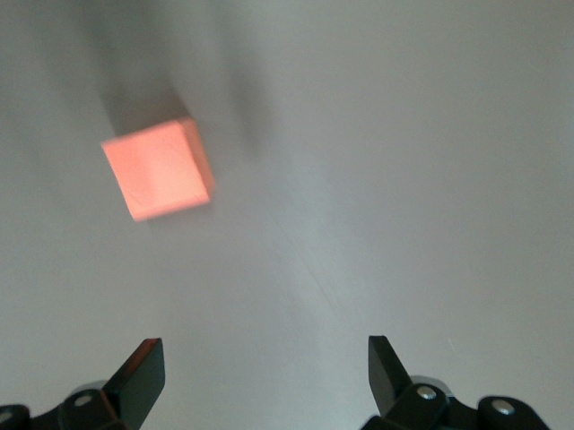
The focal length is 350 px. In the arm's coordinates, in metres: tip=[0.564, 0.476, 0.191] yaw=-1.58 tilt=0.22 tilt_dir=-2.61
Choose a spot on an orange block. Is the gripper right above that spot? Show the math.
Orange block: at (160, 167)
Where the gripper would land: (254, 220)
Gap right in the image ~ -0.071 m
Gap up in the image ~ 0.064 m
Image right, in the arm's axes = (cos(yaw), sin(yaw)) = (cos(-1.58), sin(-1.58)) = (-0.009, -1.000)
Image up, in the arm's axes = (-sin(yaw), cos(yaw)) = (1.000, -0.009)
Move = gap right * image right + gap up * image up = -0.071 * (-0.009, -1.000) + 0.064 * (1.000, -0.009) = (0.065, 0.070) m
New position = tip + move = (0.564, 0.476) + (0.065, 0.070) = (0.629, 0.546) m
Length of the move = sqrt(0.065**2 + 0.070**2) = 0.096 m
Lined up (within 0.02 m)? 0.096 >= 0.02, so no
